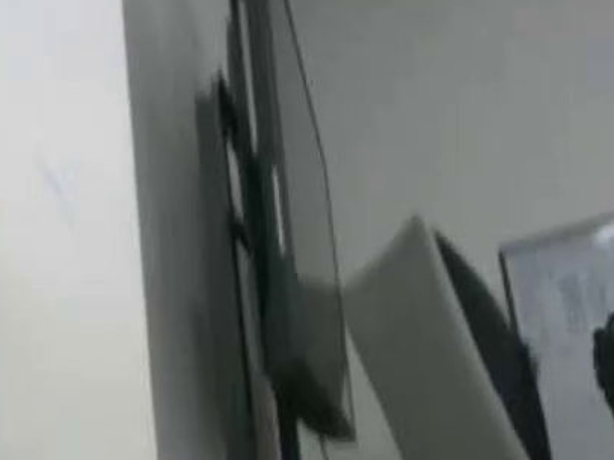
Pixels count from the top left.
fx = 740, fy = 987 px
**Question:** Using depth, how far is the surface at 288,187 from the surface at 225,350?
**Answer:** 0.7 ft

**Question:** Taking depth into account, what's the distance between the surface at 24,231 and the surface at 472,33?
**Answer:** 9.5 ft

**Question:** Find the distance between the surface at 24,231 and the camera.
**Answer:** 3.5 ft

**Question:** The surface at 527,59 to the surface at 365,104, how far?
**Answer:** 2.4 ft

